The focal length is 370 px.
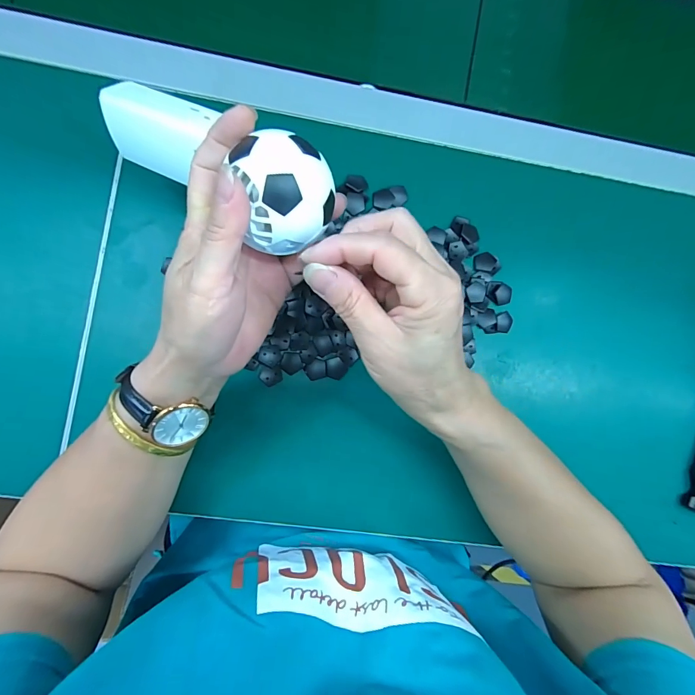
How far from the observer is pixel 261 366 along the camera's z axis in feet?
1.004

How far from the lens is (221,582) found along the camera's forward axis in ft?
0.704

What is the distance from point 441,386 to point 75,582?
25.1 cm

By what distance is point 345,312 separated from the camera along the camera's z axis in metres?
0.198

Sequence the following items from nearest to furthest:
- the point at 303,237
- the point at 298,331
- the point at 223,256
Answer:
the point at 223,256 < the point at 303,237 < the point at 298,331

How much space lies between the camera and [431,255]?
0.201 metres

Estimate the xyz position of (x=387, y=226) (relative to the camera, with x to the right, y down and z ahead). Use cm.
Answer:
(2.1, -6.5, 19.9)

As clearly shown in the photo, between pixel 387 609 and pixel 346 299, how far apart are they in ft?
0.604

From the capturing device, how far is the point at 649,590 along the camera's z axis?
23.3cm

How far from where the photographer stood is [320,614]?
207 millimetres

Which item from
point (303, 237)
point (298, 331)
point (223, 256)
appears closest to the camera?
point (223, 256)

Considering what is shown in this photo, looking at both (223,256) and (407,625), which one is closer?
(223,256)

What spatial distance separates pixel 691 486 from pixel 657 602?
16.5cm

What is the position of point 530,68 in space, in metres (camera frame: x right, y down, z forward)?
(0.177, -0.270, 0.364)

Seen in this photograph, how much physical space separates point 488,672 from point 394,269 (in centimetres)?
21.0

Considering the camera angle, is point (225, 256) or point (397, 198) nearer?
point (225, 256)

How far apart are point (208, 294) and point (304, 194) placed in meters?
0.070

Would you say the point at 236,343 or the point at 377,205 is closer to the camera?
the point at 236,343

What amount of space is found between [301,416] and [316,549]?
0.333 ft

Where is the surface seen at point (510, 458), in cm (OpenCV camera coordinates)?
(9.9, 6.8, 22.6)

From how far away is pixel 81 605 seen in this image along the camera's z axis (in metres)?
0.228

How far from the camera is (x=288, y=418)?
31.2 centimetres

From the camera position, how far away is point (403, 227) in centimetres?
19.7
